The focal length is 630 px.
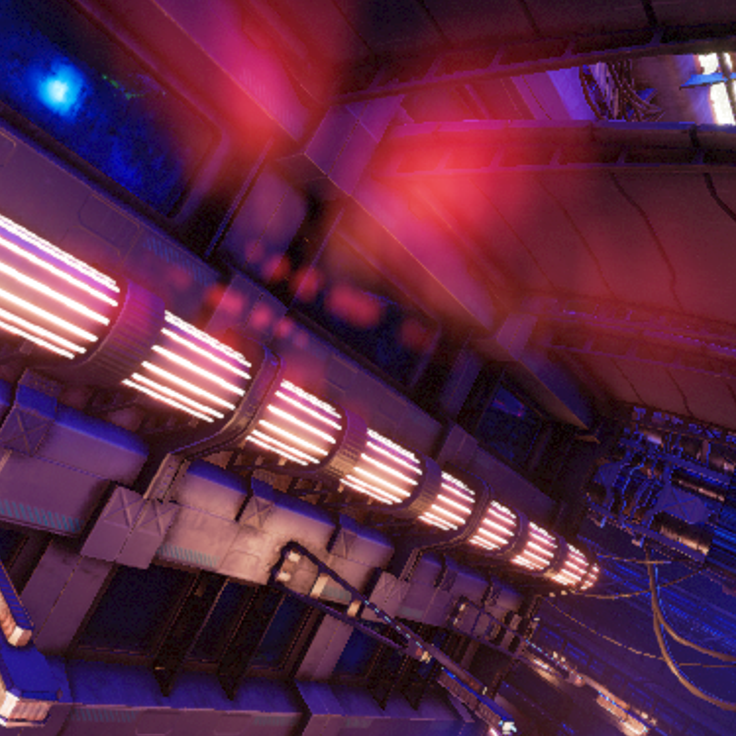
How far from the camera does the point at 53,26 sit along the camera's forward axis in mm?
5100

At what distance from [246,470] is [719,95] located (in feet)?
33.8

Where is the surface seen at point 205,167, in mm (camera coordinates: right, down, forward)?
(-1780, -2190, 6466)

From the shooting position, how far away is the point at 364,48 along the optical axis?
19.3 feet

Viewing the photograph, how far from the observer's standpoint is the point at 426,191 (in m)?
7.91

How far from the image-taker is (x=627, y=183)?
639 cm

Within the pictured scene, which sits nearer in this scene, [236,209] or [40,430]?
[40,430]

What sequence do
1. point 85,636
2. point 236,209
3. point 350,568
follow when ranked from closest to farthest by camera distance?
point 236,209, point 85,636, point 350,568

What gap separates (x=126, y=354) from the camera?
16.1 ft

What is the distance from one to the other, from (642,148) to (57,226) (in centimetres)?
514

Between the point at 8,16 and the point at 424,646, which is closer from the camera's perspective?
the point at 8,16

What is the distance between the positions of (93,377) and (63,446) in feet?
3.66

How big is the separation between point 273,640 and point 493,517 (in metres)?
3.86

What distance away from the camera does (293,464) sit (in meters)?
7.40

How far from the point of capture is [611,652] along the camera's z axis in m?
39.4

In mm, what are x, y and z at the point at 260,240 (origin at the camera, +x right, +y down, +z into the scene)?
(-1282, -1513, 7136)

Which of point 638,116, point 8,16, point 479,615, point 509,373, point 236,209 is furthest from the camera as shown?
point 479,615

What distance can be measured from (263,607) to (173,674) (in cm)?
188

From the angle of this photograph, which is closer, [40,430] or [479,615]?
[40,430]

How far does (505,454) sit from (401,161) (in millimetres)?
7736

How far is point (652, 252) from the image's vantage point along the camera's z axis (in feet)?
24.6

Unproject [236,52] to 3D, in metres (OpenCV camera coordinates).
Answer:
(-1.29, -3.10, 5.74)

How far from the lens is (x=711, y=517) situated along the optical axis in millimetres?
18734
